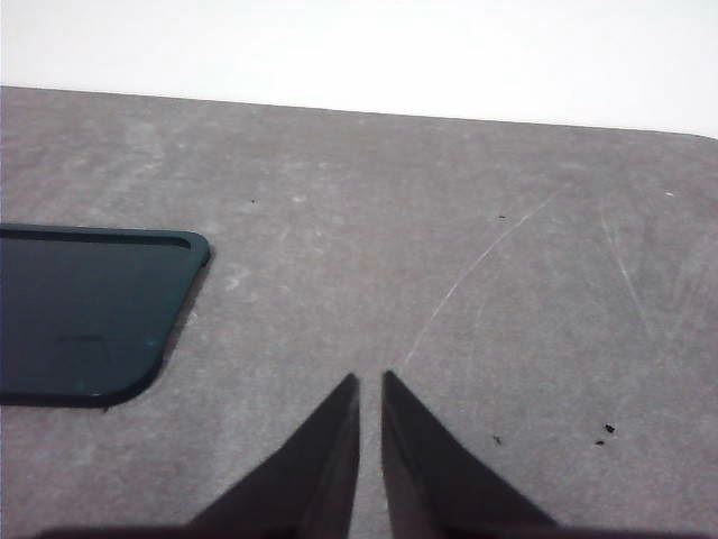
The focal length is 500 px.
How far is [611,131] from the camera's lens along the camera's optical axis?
2.280 ft

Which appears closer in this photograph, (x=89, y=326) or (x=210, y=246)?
(x=89, y=326)

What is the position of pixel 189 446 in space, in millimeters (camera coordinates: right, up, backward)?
(-84, -84, -239)

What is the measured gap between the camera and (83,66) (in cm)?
65.6

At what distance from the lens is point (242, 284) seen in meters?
0.347

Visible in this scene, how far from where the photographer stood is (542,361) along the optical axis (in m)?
0.305

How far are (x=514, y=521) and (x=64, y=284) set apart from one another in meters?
0.337

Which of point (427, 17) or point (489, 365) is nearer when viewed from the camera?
point (489, 365)

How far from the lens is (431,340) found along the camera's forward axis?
313 millimetres

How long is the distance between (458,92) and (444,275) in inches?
15.30

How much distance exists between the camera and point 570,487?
234 millimetres

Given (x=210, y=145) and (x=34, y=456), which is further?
(x=210, y=145)

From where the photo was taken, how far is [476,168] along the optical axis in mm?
550

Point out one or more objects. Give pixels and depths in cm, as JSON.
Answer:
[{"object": "dark plate", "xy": [77, 314], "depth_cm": 30.3}]

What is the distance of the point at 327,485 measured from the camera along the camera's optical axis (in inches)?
3.09

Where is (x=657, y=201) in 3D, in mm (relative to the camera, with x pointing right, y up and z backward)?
(292, 67, -512)

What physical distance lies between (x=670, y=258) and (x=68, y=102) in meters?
0.681

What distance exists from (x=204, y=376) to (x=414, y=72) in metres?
0.517
